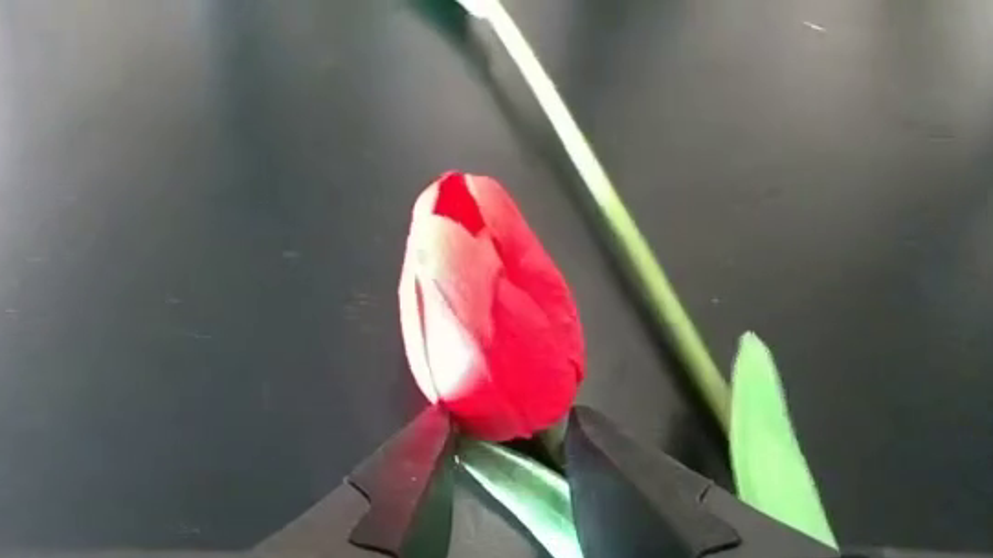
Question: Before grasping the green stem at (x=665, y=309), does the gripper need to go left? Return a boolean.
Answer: False

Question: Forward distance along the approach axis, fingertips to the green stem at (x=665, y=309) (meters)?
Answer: 0.023 m

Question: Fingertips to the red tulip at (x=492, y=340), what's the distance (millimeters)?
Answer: 22 mm

